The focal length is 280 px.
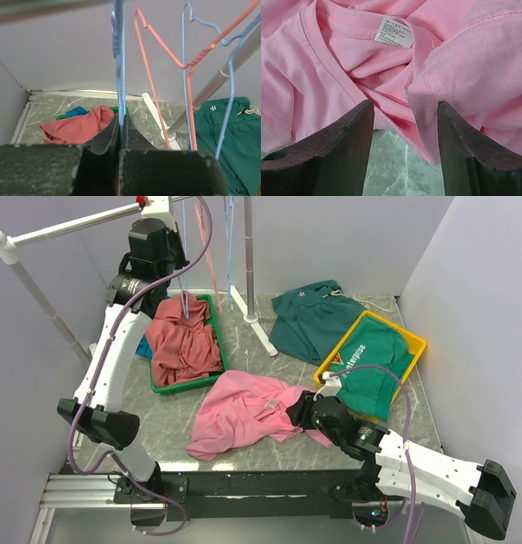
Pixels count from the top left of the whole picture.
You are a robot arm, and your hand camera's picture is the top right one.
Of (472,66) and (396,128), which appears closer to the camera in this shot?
(472,66)

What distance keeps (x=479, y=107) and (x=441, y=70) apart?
33 millimetres

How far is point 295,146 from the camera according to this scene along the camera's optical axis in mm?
89

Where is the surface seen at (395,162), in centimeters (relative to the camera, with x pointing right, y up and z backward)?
(0.4, -6.4, -28.2)

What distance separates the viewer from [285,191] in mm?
56

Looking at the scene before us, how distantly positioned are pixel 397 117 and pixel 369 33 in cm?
7.6

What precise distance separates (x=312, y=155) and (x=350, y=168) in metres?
0.028

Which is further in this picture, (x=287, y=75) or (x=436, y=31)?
(x=287, y=75)

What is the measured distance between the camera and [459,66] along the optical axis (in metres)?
0.147

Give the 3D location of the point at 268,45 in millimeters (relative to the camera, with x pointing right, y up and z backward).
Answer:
(-125, 54, -286)

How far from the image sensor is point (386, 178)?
28.7 cm

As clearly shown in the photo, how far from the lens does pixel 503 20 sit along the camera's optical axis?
14.3 cm

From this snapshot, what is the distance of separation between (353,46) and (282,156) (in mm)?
182

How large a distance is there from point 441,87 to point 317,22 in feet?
0.537

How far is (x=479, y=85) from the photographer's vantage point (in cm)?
15.0

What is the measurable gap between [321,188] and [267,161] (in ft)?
0.051

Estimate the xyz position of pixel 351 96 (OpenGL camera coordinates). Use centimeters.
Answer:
(-3.8, 0.1, -26.9)

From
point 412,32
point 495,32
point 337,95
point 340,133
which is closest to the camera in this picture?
point 340,133

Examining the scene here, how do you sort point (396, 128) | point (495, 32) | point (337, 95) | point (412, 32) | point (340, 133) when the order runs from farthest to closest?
point (337, 95), point (396, 128), point (412, 32), point (495, 32), point (340, 133)

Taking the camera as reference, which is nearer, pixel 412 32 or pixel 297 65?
pixel 412 32

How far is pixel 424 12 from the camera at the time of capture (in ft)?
0.692

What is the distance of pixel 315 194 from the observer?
0.231ft

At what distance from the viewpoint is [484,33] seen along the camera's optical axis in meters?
0.145
